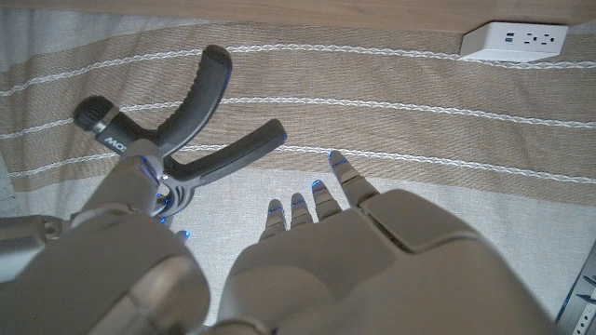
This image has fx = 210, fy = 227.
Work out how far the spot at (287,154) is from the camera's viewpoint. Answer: approx. 50.3 centimeters
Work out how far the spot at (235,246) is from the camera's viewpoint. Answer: approx. 57.8 centimeters
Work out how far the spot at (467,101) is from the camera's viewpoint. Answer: approx. 44.2 centimeters
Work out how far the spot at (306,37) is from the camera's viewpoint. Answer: approx. 45.0 centimeters
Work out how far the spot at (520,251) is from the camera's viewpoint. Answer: approx. 48.1 centimeters
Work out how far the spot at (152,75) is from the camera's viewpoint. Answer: approx. 50.6 centimeters
